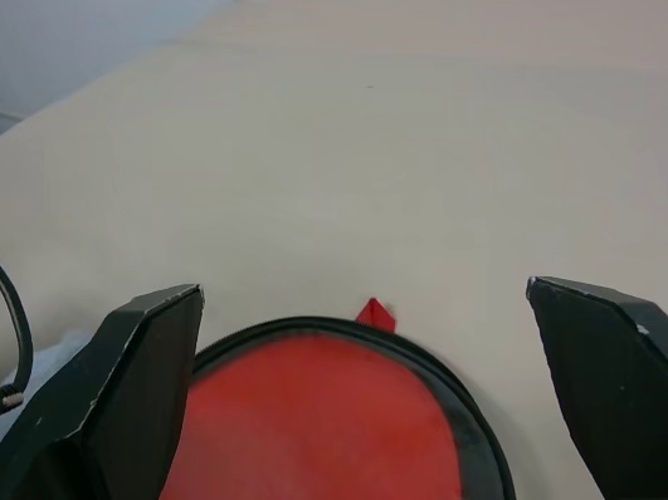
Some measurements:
**Question:** At what distance from the camera does point [423, 479] appear? Reply in plain English.
**Answer:** About 0.199 m from the camera.

**Question:** depth of point [541, 297]
Reply in plain English.
**Answer:** 0.099 m.

**Question:** ok so point [328, 408] and point [169, 452], which one is further away from the camera in this shot
Reply in plain English.
**Answer:** That would be point [328, 408].

**Question:** Which is closer to where the photo was taken from, point [326, 313] or point [325, 462]? Reply in plain English.
**Answer:** Point [325, 462].

**Question:** Distance of point [565, 358] from the lens? Reply in plain English.
**Answer:** Around 0.091 m.

